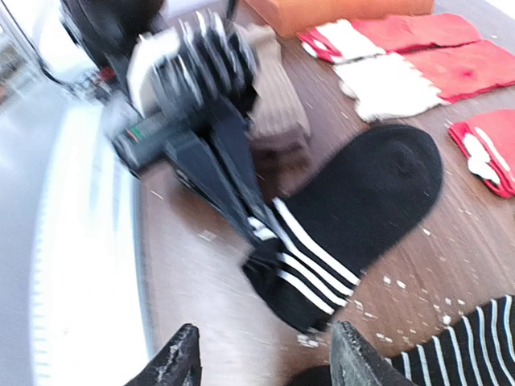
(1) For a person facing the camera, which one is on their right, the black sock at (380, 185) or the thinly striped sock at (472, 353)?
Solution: the black sock
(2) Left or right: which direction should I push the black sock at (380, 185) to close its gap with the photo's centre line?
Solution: left
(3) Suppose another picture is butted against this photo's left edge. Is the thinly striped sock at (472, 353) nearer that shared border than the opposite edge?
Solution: no
